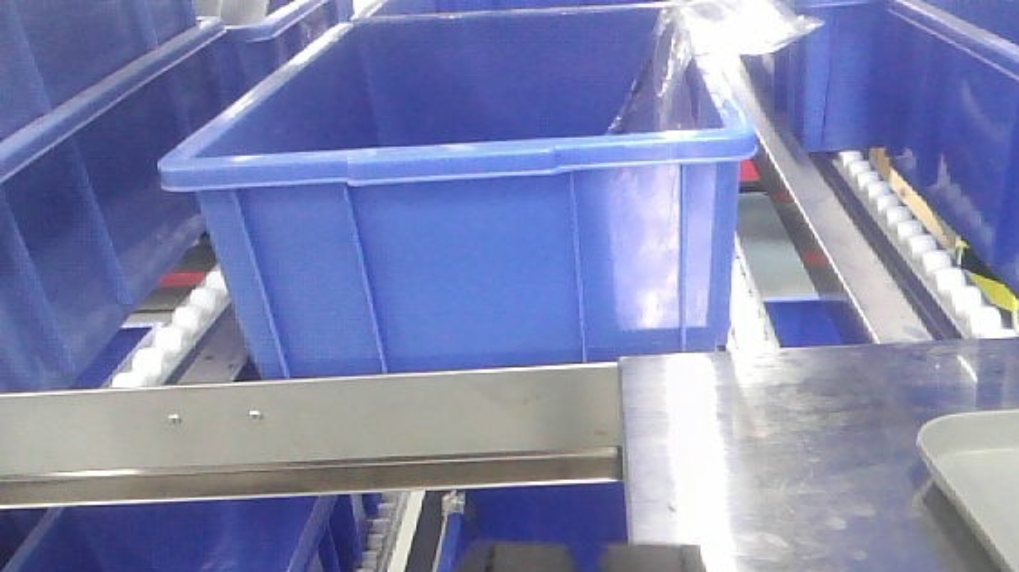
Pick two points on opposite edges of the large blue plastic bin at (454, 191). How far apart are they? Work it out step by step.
True span ~ 31.9 cm
Opposite edges: (201, 204), (736, 177)
Span in pixels = sqrt((736 - 201)**2 + (204 - 177)**2) = 536 px
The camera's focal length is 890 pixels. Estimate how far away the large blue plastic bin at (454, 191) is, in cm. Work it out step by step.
Distance from the camera = focal length * true span / span in pixels = 890 * 31.9 / 536 = 53.0 cm
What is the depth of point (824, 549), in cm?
36.7
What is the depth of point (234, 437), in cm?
62.9
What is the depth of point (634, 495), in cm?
41.7
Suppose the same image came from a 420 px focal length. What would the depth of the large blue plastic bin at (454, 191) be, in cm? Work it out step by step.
Distance from the camera = focal length * true span / span in pixels = 420 * 31.9 / 536 = 25.0 cm
